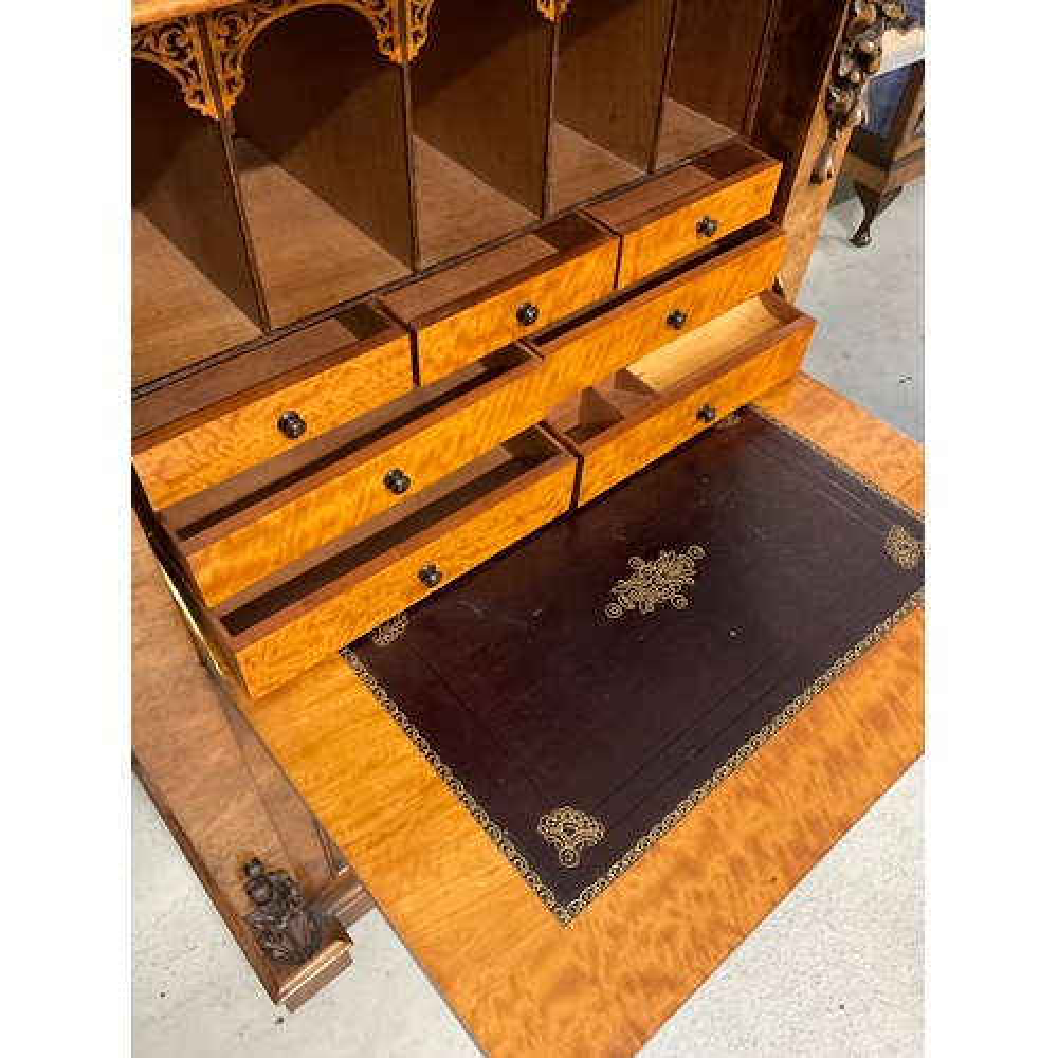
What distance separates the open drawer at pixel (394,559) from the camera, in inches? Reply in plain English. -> The camera sees the open drawer at pixel (394,559) at a depth of 49.2 inches.
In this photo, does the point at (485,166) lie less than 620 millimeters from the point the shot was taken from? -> No
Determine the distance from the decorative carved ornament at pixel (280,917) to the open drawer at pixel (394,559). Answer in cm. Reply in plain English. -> Taking depth into account, the decorative carved ornament at pixel (280,917) and the open drawer at pixel (394,559) are 54.4 centimeters apart.
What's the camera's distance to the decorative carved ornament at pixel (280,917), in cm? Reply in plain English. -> In camera coordinates, the decorative carved ornament at pixel (280,917) has a depth of 155.8 centimeters.
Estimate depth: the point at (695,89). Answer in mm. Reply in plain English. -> The distance between the lens and the point at (695,89) is 1402 millimeters.
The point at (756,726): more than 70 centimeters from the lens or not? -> Yes
